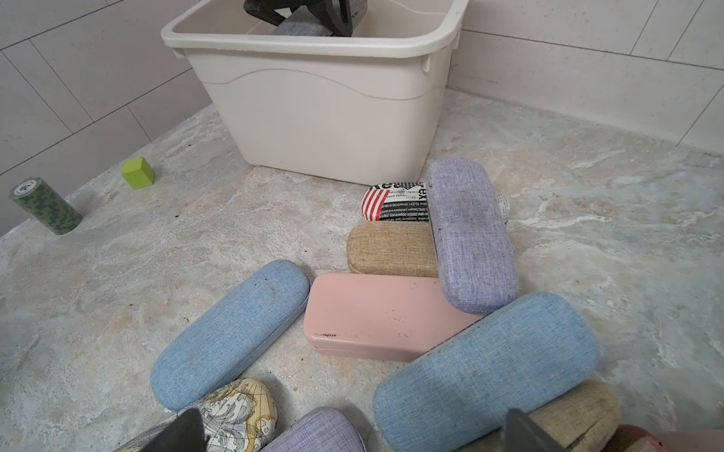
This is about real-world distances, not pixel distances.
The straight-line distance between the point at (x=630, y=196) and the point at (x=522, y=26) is 259 mm.
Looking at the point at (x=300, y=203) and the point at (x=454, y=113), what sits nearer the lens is the point at (x=300, y=203).
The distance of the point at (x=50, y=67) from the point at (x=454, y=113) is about 644 mm.
